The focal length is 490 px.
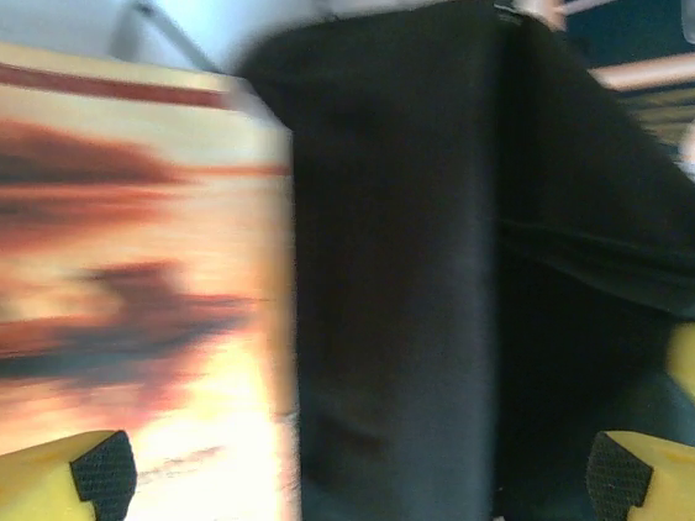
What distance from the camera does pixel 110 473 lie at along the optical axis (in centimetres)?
8.7

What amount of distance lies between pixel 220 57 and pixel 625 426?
0.206 metres

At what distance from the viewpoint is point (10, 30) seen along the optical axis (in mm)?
132

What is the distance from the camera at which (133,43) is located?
16.8cm

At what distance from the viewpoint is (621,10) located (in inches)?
20.86

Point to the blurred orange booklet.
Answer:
(122,287)

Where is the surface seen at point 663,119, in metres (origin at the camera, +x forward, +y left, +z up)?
(0.685, -0.446, 0.199)

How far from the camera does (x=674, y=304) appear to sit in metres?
0.134

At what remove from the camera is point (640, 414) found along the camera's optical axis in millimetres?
150

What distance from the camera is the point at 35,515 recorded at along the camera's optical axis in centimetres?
6.7

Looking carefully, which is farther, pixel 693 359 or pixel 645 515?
pixel 693 359

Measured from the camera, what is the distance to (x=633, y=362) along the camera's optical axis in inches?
5.94

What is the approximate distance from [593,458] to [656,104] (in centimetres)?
72.3

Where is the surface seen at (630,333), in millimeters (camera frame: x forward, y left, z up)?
(152, -90, -23)

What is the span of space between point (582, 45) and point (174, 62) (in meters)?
0.554

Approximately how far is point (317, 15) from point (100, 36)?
15.8cm

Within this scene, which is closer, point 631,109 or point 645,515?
point 645,515
